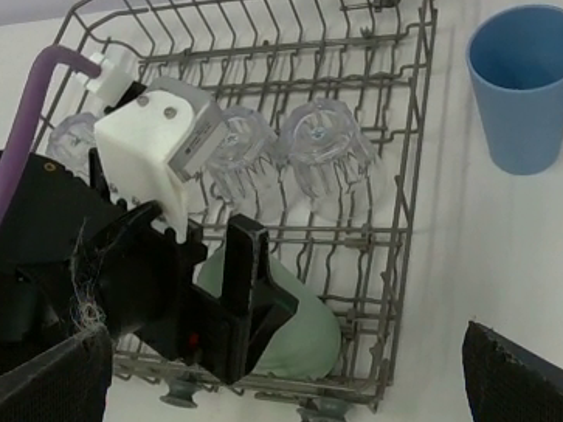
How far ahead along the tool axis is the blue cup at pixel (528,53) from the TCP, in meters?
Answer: about 0.365 meters
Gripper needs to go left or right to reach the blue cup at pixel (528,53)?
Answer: right
